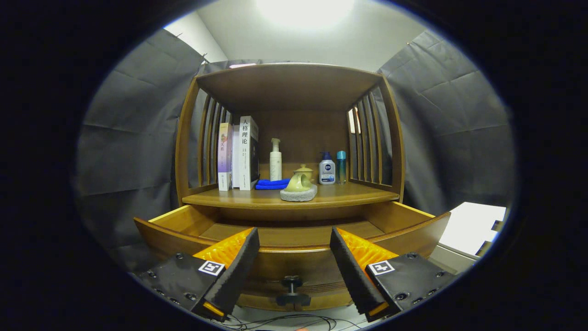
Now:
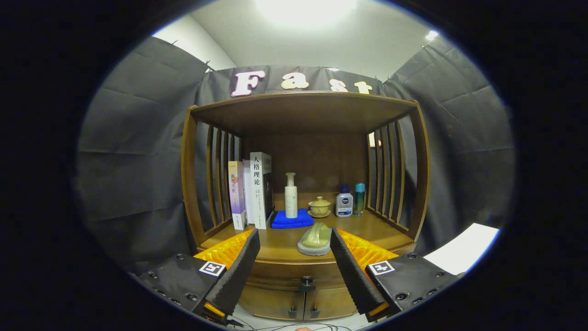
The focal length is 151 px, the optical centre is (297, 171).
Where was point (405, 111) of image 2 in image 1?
[375, 82]
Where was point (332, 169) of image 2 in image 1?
[315, 142]
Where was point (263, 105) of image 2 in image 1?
[257, 75]
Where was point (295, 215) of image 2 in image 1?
[279, 178]
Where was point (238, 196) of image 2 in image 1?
[226, 155]
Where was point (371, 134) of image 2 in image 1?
[350, 111]
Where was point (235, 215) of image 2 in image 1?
[221, 174]
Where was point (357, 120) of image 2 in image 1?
[336, 94]
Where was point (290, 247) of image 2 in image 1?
[272, 198]
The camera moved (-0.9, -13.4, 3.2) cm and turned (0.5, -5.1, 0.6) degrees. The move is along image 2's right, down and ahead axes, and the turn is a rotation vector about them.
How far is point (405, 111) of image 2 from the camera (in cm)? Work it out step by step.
In image 1: (375, 82)
Lens distortion: too large to triangulate
Depth by eye: about 28.3 cm
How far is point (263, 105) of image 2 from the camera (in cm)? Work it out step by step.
In image 1: (257, 75)
Lens distortion: too large to triangulate
Depth by eye: about 30.4 cm
